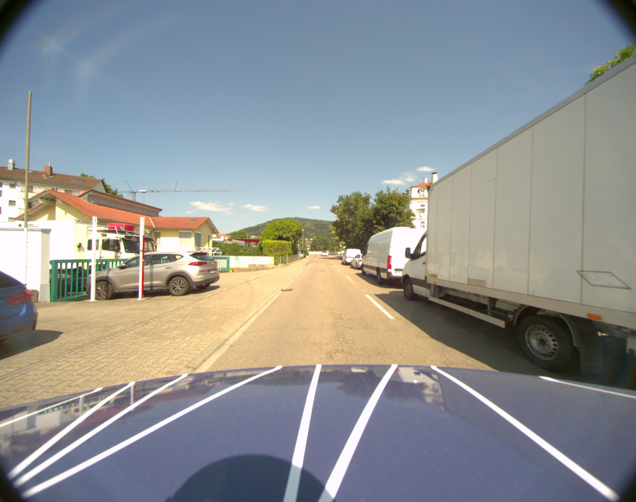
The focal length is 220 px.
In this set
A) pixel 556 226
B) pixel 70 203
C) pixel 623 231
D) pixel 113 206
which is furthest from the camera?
pixel 113 206

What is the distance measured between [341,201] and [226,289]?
37.6 m

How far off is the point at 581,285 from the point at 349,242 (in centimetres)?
4455

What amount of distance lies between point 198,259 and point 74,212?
94.5ft

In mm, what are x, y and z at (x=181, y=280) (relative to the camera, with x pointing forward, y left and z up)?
(8096, 4984, -976)

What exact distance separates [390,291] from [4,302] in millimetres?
9069

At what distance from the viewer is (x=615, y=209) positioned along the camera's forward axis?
6.82ft

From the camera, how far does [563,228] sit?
2.51 meters

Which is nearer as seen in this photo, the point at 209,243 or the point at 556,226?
the point at 556,226

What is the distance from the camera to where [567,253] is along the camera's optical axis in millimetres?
2464

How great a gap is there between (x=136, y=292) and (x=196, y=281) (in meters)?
2.02

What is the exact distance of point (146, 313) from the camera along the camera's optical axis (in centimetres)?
600

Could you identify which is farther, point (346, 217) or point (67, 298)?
point (346, 217)

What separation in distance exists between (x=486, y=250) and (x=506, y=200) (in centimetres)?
80

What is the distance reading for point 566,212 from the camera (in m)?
2.48

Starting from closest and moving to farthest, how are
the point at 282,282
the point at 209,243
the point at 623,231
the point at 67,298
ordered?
the point at 623,231, the point at 67,298, the point at 282,282, the point at 209,243

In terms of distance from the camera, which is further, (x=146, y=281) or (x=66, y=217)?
(x=66, y=217)

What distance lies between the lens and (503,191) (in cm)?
333

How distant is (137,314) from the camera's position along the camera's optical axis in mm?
5950

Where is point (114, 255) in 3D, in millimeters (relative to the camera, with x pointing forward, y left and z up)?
(10358, 9497, -69)

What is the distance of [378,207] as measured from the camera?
83.7ft

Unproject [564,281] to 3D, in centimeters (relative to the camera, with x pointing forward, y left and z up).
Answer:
(248, -273, -31)

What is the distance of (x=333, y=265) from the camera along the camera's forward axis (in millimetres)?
23415
